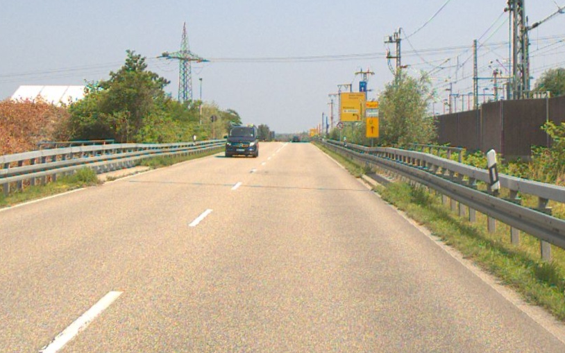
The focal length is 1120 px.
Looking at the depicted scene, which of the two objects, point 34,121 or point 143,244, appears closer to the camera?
point 143,244

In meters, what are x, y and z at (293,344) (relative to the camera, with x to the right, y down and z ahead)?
(0.09, 1.19, 8.38)

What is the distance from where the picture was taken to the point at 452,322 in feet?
30.6

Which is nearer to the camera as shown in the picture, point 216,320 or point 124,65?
point 216,320

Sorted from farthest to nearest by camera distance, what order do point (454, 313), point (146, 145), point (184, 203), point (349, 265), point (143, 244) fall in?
1. point (146, 145)
2. point (184, 203)
3. point (143, 244)
4. point (349, 265)
5. point (454, 313)

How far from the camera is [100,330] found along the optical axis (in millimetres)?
9039

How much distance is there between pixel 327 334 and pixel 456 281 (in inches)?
138

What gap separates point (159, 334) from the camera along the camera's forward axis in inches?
346

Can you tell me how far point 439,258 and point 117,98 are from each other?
39797 mm

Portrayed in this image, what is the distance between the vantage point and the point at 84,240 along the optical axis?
1614 centimetres

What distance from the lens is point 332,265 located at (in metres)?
13.5

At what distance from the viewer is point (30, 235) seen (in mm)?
16917

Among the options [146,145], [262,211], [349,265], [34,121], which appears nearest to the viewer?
[349,265]

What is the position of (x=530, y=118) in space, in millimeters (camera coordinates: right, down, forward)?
(10137, -2226, 45384)

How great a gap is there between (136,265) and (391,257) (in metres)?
3.27

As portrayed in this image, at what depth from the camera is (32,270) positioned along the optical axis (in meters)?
12.7

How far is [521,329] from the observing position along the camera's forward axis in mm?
9074

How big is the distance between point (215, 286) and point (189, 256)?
298 cm

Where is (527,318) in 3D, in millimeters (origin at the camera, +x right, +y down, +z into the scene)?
(2087, 1156, 9549)

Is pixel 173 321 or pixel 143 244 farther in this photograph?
pixel 143 244

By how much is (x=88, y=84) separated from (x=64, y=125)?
315cm

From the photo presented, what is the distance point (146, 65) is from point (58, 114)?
23.5 feet

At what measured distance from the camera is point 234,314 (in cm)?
969
